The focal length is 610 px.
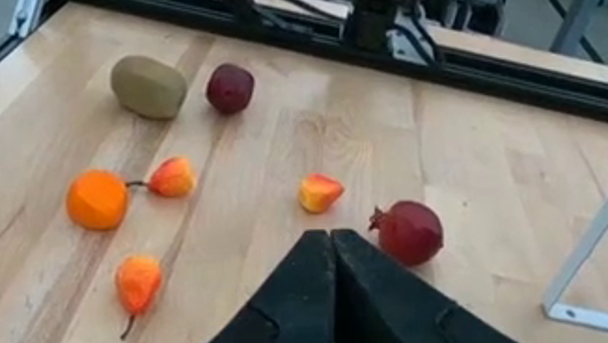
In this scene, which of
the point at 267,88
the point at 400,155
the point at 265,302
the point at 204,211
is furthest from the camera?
the point at 267,88

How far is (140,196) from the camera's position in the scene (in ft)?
1.519

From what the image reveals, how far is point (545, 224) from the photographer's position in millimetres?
546

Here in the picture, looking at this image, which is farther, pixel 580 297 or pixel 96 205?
pixel 580 297

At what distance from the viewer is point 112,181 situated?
0.427 metres

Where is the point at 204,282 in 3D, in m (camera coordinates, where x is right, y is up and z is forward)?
(-0.068, -0.075, 0.410)

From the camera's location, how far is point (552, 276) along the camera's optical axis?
1.617 feet

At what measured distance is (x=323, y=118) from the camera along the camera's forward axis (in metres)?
0.612

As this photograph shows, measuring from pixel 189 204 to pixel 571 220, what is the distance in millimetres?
343

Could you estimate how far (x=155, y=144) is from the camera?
0.519 metres

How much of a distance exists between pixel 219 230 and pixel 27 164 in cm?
16.1

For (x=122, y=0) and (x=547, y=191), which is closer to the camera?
(x=547, y=191)

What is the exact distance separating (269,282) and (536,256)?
18.57 inches

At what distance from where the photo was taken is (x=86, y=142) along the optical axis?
0.500 m

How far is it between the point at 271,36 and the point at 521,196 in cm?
33.2

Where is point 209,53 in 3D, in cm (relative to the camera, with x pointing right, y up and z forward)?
(-10.7, 13.4, 67.1)

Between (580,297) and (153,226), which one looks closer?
(153,226)

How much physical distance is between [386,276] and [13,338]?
0.326m

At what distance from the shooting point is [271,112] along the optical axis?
60.1 centimetres

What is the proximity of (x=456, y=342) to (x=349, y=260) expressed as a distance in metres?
0.027

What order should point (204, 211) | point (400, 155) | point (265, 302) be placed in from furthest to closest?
1. point (400, 155)
2. point (204, 211)
3. point (265, 302)

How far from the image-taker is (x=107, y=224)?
0.420 meters

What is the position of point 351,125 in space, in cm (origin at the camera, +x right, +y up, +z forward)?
(4.7, 4.7, 61.3)
